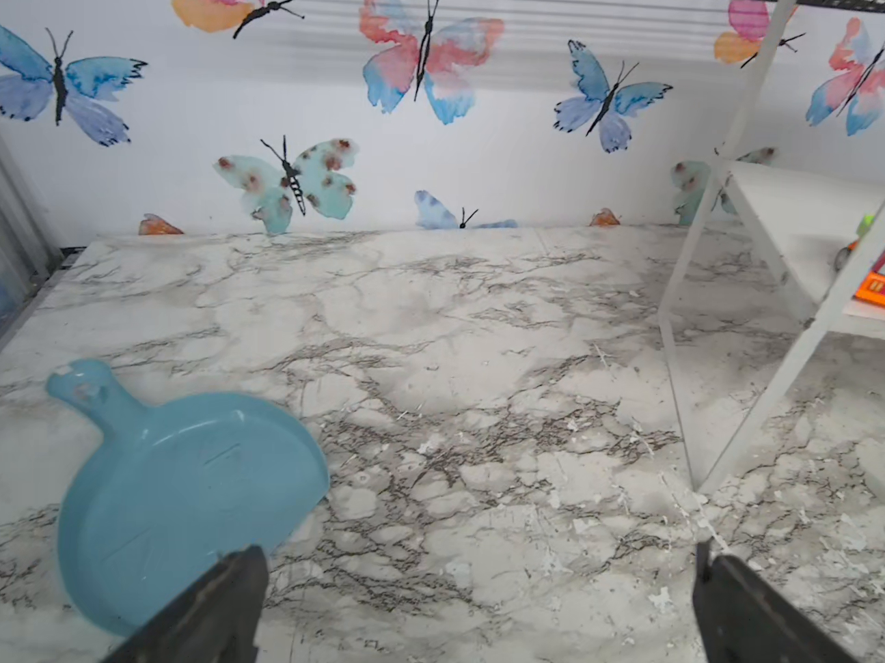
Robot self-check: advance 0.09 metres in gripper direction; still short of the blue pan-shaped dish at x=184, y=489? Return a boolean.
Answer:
True
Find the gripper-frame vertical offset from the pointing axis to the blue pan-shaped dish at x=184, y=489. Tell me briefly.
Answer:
The gripper should go 0.146 metres down.
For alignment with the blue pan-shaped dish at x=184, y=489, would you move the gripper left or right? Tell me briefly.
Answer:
It's left for the blue pan-shaped dish at x=184, y=489.
